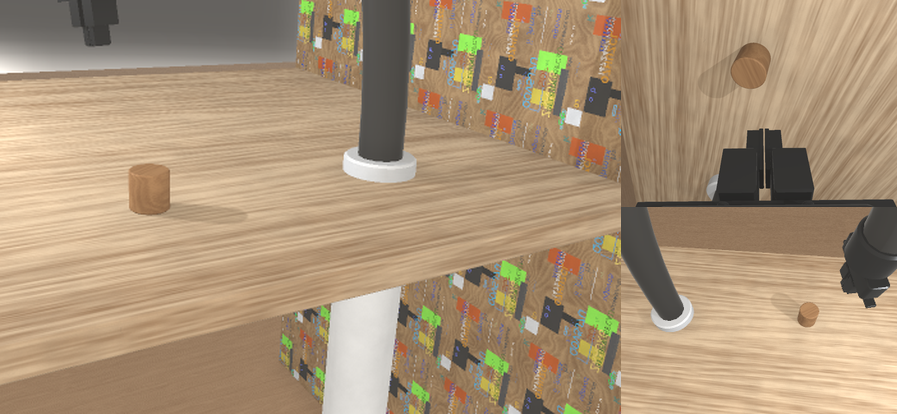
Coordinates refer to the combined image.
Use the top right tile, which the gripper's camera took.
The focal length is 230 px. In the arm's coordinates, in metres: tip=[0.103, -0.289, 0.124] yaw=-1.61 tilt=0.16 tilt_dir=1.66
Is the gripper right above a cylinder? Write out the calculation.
Cylinder: pixel (751, 66)
Spot straight below the gripper: (784, 36)
Offset right in the image ≈ -0.031 m
Offset up in the image ≈ -0.019 m
Image right, in the arm's axes = (cos(yaw), sin(yaw)) = (cos(-1.61), sin(-1.61)) = (-0.039, -0.999)
Image up, in the arm's axes = (-sin(yaw), cos(yaw)) = (0.999, -0.039)
Move = offset right × image right + offset up × image up = -0.031 × (-0.039, -0.999) + (-0.019) × (0.999, -0.039) = (-0.018, 0.032) m
Goal = tip + move = (0.103, -0.289) + (-0.018, 0.032) = (0.085, -0.257) m
Length of the move = √((-0.018)² + 0.032²) = 0.037 m
Lined up (within 0.02 m)? 0.037 ≥ 0.02, so no
